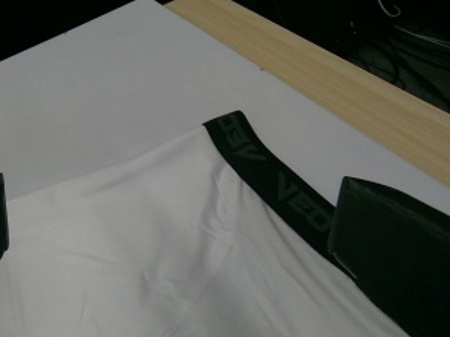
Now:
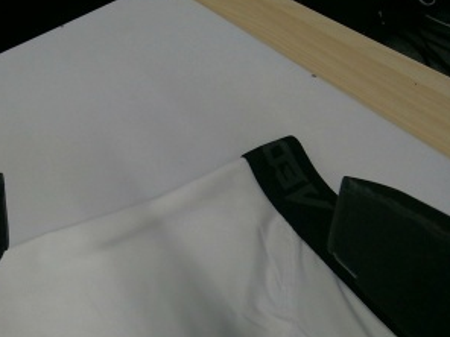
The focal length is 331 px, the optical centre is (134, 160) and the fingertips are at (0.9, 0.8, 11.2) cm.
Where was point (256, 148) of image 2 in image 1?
[213, 119]
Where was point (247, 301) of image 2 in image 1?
[203, 220]
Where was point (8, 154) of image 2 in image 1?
[24, 129]
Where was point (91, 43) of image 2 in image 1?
[89, 46]
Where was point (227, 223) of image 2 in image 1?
[190, 171]
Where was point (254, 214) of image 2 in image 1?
[209, 164]
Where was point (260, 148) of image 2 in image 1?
[216, 119]
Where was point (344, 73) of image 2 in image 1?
[288, 68]
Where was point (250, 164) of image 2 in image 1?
[207, 130]
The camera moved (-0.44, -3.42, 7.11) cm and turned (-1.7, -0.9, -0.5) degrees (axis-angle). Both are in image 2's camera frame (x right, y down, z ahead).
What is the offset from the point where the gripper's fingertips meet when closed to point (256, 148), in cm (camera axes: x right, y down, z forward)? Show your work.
In image 1: (213, 119)
Lens distortion: small
Corrected for the turn = (213, 119) rotated by (1.7, 0.9, 0.5) degrees = (219, 110)
Shift in y = 110 - 148 = -38 px
Pixels from centre = 110 - 160 = -50 px
Depth = (focal length * move down - pixels from centre * move ahead) / shift = (331 * (-3.42) - (-50) * 7.11) / (-38) = (-1132.02 - (-355.5)) / (-38) = -776.52 / (-38) = 20.4 cm
Right of the camera = (x - centre x) * depth / focal length = (256 - 134) * 20.4 / 331 = 7.5 cm
Down from the camera = (y - centre y) * depth / focal length = (148 - 160) * 20.4 / 331 = -0.7 cm
From the fingertips = (right, down, depth) - fingertips = (7.5, -0.7, 20.4) - (0.9, 0.8, 11.2) = (6.6, -1.5, 9.2) cm
Between the fingers? no
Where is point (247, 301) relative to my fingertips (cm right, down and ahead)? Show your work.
In image 1: (203, 220)
Lens distortion: small
Corrected for the turn = (203, 220) rotated by (1.7, 0.9, 0.5) degrees = (208, 211)
Shift in y = 211 - 301 = -90 px
Pixels from centre = 211 - 160 = 51 px
Depth = (focal length * move down - pixels from centre * move ahead) / shift = (331 * (-3.42) - 51 * 7.11) / (-90) = (-1132.02 - 362.61) / (-90) = -1494.63 / (-90) = 16.6 cm
Right of the camera = (x - centre x) * depth / focal length = (247 - 134) * 16.6 / 331 = 5.7 cm
Down from the camera = (y - centre y) * depth / focal length = (301 - 160) * 16.6 / 331 = 7.1 cm
From the fingertips = (right, down, depth) - fingertips = (5.7, 7.1, 16.6) - (0.9, 0.8, 11.2) = (4.8, 6.3, 5.4) cm
Between the fingers? no
